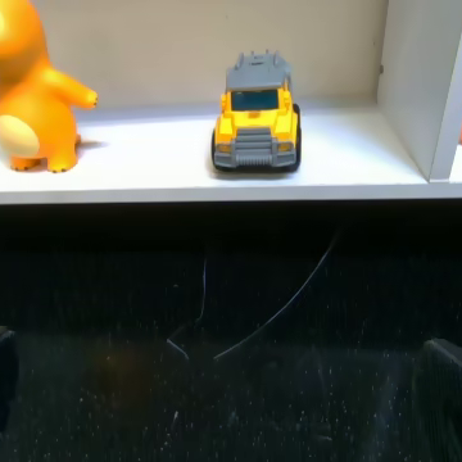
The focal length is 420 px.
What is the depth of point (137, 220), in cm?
44.7
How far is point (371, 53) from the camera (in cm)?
41.0
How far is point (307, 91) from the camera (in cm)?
44.5
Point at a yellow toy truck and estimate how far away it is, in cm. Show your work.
Location: (257, 134)
Opposite edges: (255, 169), (257, 54)
Size in pixels = sqrt((257 - 255)^2 + (169 - 54)^2) = 115 px
Real size ≈ 8.2 cm
Depth = focal length * real size / size in pixels = 420 * 8.2 / 115 = 29.9 cm
